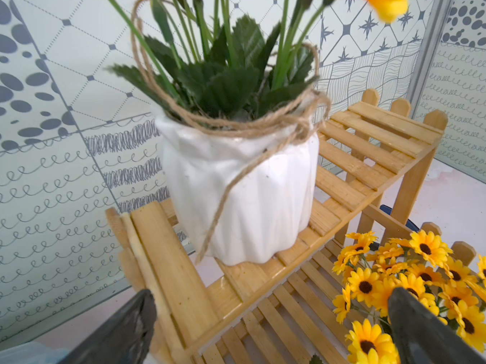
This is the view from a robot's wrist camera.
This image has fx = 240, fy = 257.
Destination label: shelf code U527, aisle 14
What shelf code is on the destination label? The shelf code is U527.
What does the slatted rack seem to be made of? Light-coloured wood or bamboo
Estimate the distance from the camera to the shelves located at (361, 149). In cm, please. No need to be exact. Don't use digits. Twenty-two centimetres.
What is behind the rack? Behind the rack is a pale wall covering with black and grey patterns, including dots, lines and loops.
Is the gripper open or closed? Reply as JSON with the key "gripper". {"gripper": "open"}
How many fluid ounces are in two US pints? 32 US fluid ounces
